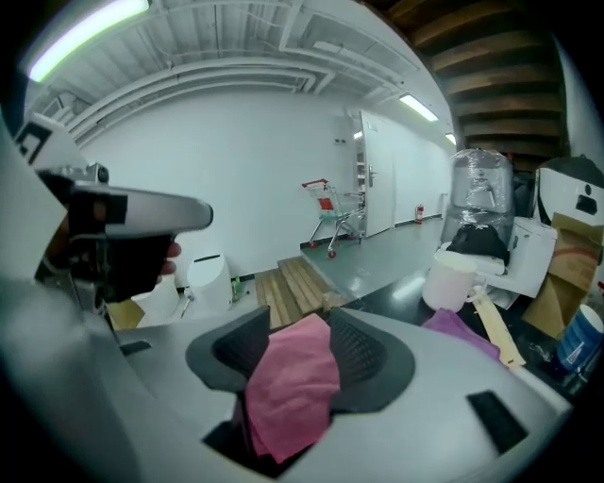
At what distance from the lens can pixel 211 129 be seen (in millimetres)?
1251

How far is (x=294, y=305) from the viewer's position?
50.68 inches

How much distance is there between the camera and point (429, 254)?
4.758 ft

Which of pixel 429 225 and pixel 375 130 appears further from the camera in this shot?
pixel 429 225

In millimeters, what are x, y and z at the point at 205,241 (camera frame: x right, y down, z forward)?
(-1161, 31, 1550)

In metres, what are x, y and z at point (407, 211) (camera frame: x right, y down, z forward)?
(2.262, -0.568, 2.602)

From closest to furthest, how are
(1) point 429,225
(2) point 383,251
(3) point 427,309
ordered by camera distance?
(3) point 427,309
(2) point 383,251
(1) point 429,225

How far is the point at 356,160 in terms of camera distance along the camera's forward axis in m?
1.918

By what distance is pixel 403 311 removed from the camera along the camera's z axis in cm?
20.8

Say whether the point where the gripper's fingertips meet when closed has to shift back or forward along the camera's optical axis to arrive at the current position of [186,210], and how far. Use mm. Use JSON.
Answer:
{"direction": "back", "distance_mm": 23}

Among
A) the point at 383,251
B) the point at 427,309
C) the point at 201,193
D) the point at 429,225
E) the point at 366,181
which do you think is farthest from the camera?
the point at 429,225

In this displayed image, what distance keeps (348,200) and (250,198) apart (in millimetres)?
1362

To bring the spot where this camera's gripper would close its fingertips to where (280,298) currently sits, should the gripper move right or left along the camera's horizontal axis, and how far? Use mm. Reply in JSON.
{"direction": "left", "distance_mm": 199}

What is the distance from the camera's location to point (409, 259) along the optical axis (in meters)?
1.417

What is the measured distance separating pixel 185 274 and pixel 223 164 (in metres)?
1.471

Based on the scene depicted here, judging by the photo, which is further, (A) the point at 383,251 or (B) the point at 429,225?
(B) the point at 429,225

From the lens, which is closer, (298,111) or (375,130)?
(298,111)

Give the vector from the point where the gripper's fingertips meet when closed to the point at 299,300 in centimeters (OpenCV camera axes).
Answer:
(-0.3, 48.8, 107.9)

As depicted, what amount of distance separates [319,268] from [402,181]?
2.465 m

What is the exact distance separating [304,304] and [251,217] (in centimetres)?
115.7

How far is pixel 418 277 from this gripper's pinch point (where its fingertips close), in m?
0.349

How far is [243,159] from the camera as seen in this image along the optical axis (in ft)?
4.839

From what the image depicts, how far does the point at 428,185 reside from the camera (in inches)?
105.76

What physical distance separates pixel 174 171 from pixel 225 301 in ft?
5.181

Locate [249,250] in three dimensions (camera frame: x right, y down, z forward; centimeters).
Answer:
(-65.6, 15.4, 176.8)

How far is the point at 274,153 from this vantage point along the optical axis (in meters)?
1.563

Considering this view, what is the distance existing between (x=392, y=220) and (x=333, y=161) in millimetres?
1638
